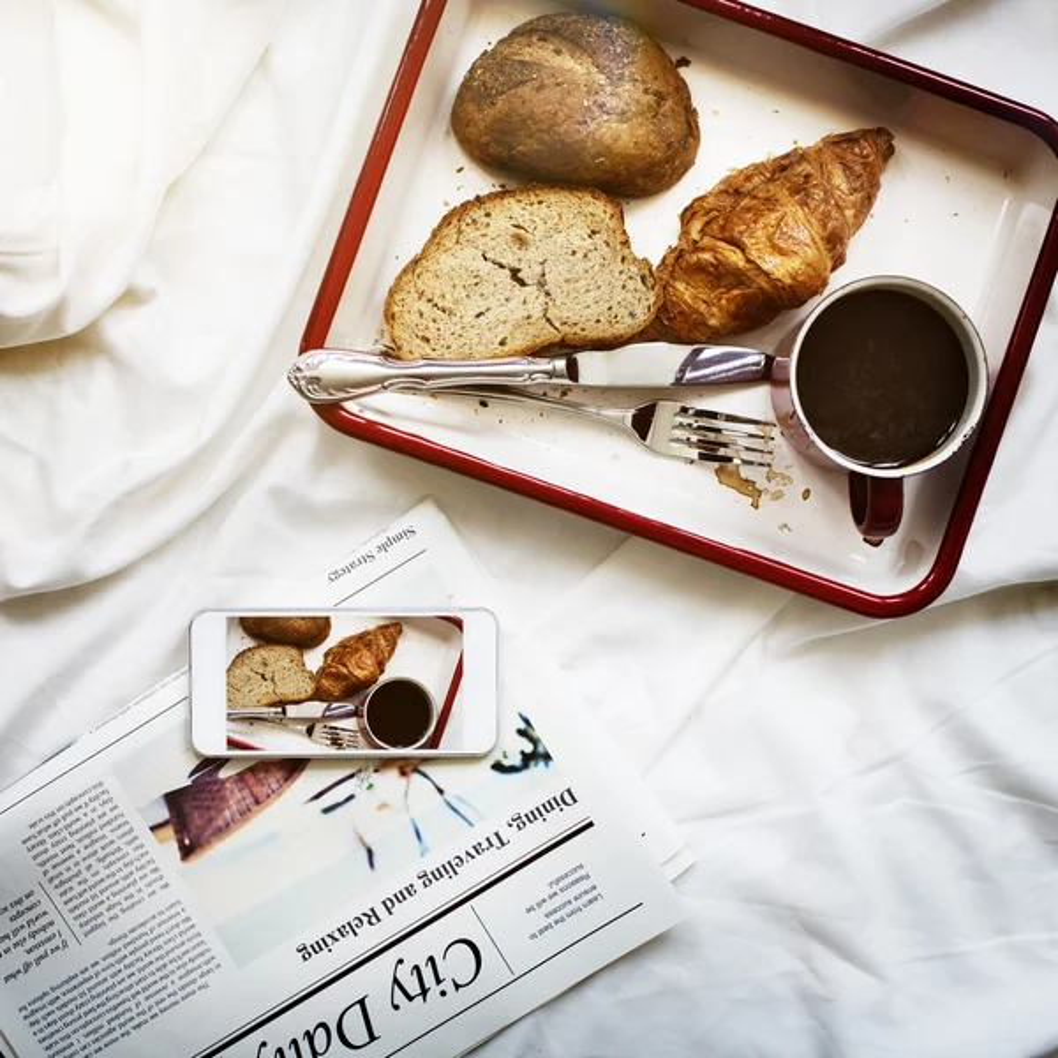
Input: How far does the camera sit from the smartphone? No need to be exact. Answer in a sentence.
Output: From the lens, the smartphone is about 72cm away.
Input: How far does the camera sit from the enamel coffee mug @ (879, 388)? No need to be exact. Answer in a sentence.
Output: From the lens, the enamel coffee mug @ (879, 388) is about 65cm away.
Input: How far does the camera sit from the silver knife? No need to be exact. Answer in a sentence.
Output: From the lens, the silver knife is about 68cm away.
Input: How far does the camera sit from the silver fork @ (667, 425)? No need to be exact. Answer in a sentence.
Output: From the lens, the silver fork @ (667, 425) is about 70cm away.
